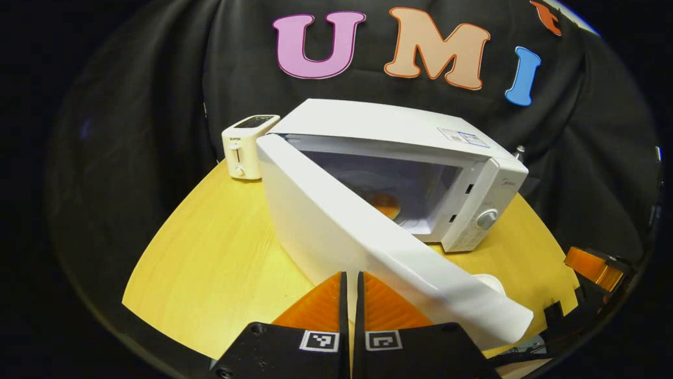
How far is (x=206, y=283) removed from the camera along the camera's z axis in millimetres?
287

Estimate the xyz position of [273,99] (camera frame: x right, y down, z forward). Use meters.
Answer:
(-0.242, -0.379, 0.690)

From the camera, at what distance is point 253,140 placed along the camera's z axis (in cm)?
51.3

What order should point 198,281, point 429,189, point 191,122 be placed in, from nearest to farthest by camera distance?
point 198,281 → point 429,189 → point 191,122

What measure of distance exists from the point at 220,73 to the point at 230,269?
2.536 feet

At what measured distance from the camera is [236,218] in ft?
1.455

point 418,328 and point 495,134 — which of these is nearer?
point 418,328

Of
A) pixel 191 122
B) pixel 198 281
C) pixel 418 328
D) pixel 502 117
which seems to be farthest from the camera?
pixel 191 122

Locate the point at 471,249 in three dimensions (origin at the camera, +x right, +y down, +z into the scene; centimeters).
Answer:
(29.0, 15.1, 36.4)

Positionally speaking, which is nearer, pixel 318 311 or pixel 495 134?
pixel 318 311

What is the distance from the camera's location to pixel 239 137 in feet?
1.629

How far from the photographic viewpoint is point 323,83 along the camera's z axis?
62.2cm

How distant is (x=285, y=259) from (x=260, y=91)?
2.200 feet

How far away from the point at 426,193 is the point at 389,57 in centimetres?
48.7

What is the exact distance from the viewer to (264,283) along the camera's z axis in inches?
12.32

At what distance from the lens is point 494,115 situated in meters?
0.551

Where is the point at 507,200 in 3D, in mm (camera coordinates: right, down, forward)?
(288, 22, 263)

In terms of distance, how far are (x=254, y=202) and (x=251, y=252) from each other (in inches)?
6.77

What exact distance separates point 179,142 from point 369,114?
2.286 feet

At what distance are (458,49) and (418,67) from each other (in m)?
0.167

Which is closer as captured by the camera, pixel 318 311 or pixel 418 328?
pixel 418 328

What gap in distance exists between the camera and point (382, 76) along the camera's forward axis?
0.560 metres

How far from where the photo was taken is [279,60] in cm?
58.8
